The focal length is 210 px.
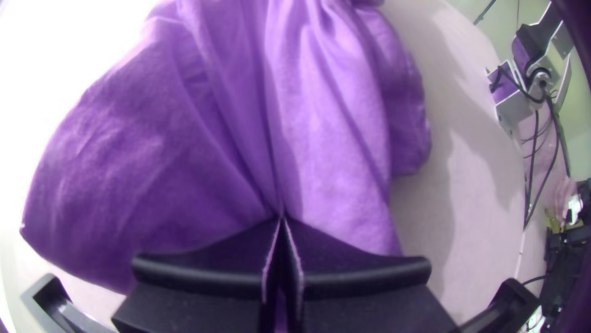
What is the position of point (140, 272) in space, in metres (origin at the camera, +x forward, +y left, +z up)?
(0.037, 0.032, -0.024)

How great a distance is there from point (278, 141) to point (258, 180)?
2.0 centimetres

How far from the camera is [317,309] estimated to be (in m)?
0.035

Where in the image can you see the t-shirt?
[185, 135]

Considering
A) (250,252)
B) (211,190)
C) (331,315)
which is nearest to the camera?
(331,315)

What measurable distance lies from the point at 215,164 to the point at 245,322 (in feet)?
0.218

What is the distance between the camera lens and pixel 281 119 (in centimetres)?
9.7

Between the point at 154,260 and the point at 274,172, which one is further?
the point at 274,172

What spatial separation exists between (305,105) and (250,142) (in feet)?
0.100

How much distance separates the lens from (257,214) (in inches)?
3.73

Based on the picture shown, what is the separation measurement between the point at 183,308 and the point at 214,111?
80 millimetres

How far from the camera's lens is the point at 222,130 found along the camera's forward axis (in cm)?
9.2

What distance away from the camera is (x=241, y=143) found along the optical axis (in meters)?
0.094

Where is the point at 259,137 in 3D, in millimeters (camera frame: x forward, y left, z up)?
(98, 10, 15)

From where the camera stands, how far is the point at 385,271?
3.7cm

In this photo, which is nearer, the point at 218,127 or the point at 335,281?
the point at 335,281

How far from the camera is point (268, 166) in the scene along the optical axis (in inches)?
3.91

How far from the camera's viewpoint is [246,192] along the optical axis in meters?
0.093
